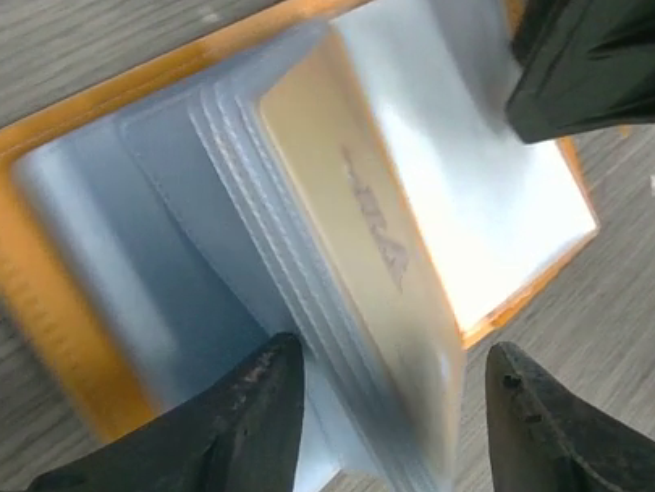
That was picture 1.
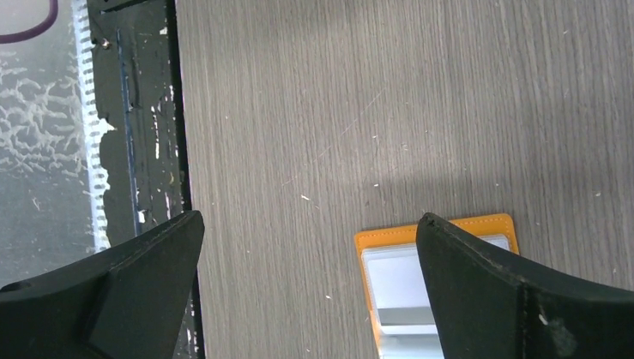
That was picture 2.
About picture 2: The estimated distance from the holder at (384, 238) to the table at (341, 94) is 10.9 centimetres.
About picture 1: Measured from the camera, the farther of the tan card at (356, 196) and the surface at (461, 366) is the surface at (461, 366).
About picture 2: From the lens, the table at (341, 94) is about 27.3 centimetres away.
